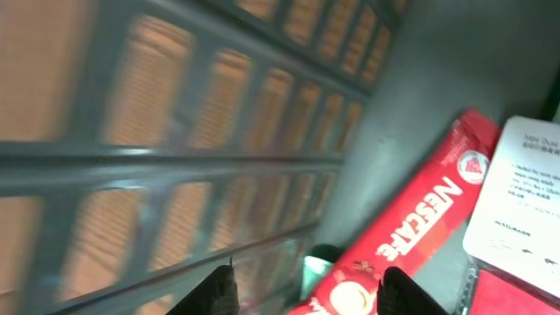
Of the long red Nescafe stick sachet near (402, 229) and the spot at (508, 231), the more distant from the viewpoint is the long red Nescafe stick sachet near (402, 229).
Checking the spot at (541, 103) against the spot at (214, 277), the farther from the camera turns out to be the spot at (541, 103).
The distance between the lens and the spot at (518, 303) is 14.9 centimeters.
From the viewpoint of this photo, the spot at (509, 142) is 15.7 centimeters away.
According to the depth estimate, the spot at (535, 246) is 14.1 centimeters from the camera.
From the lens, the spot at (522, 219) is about 14.6 centimeters away.
